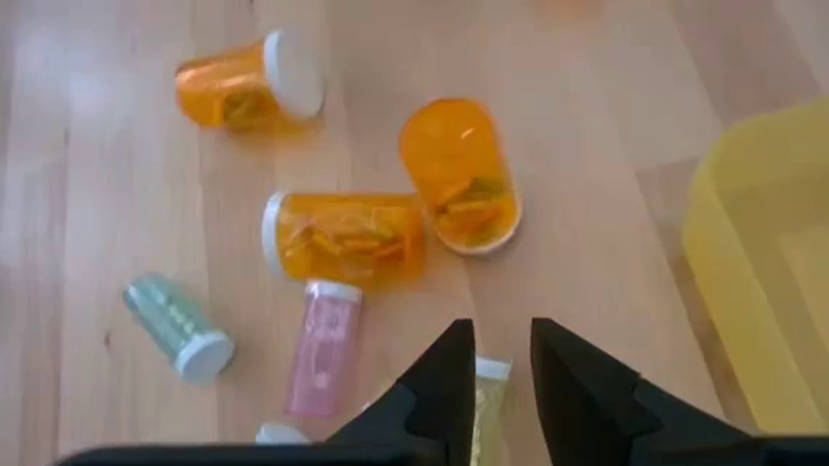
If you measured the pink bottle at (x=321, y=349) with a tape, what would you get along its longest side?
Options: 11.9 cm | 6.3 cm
6.3 cm
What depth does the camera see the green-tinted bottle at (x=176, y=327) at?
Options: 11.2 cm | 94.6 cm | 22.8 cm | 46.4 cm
22.8 cm
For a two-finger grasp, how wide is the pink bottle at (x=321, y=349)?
2.6 cm.
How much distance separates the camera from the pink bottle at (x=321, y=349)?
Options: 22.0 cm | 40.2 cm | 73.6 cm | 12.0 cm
22.0 cm
